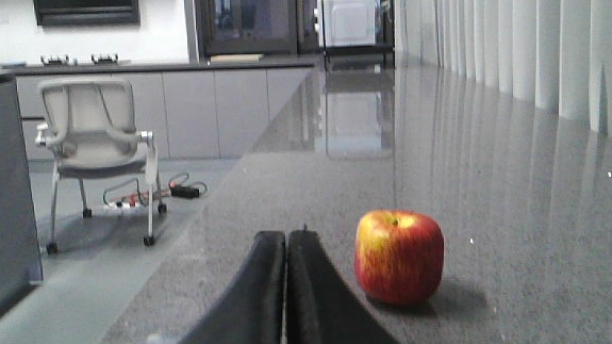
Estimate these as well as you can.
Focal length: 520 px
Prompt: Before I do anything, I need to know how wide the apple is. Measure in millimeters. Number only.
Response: 66

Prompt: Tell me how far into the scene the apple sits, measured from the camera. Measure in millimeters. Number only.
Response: 386

